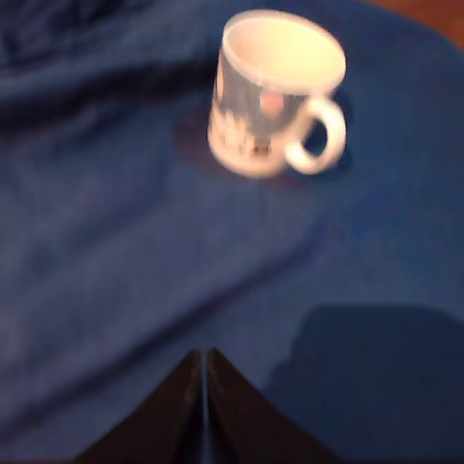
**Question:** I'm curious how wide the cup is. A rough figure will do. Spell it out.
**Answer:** eight centimetres

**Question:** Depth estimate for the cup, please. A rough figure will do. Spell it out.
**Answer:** thirty-six centimetres

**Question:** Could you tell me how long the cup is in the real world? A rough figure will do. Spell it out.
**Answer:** eleven centimetres

